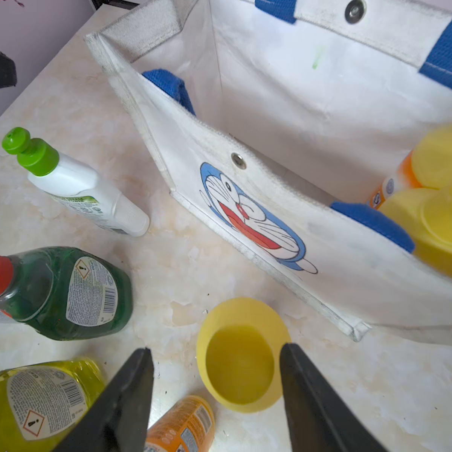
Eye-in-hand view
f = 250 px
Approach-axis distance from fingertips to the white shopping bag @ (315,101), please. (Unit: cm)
roughly 21.1 cm
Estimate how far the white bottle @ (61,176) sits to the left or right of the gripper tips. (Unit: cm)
left by 15.7 cm
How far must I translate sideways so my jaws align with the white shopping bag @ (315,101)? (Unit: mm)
right by 95 mm
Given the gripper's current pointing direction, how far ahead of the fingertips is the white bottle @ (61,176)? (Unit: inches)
roughly 7.1 in
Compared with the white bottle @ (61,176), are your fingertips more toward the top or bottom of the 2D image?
bottom
